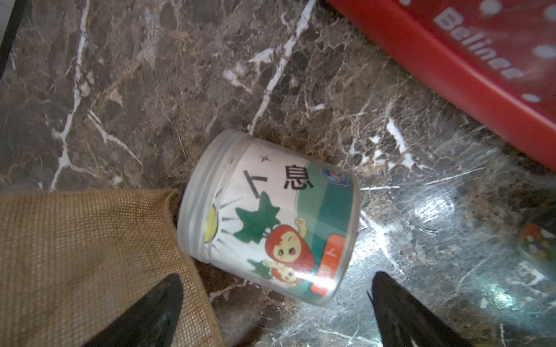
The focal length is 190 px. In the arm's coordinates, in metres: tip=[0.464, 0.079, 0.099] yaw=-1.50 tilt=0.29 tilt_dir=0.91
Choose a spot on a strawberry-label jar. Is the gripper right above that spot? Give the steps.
Strawberry-label jar: at (270, 216)
Where the gripper would land: (280, 275)
Gap right in the image ≈ -0.007 m
Gap up in the image ≈ 0.029 m
Image right, in the arm's axes = (cos(yaw), sin(yaw)) = (cos(-1.50), sin(-1.50)) = (0.071, -0.997)
Image up, in the arm's axes = (-sin(yaw), cos(yaw)) = (0.997, 0.071)
Move = gap right × image right + gap up × image up = -0.007 × (0.071, -0.997) + 0.029 × (0.997, 0.071) = (0.028, 0.009) m
Target = tip + move = (0.464, 0.079) + (0.028, 0.009) = (0.492, 0.088) m
Length of the move = √(0.028² + 0.009²) = 0.029 m
Lined up (within 0.02 m)? 0.029 ≥ 0.02, so no
